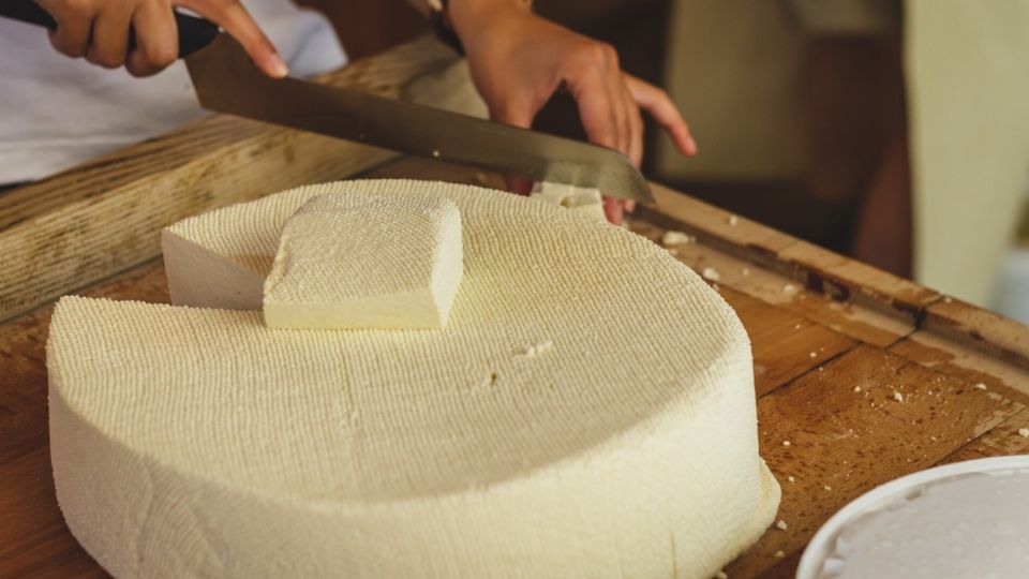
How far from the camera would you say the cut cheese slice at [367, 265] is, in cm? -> Around 127.2 centimeters.
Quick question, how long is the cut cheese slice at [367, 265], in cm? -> Somewhere around 12.5 centimeters.
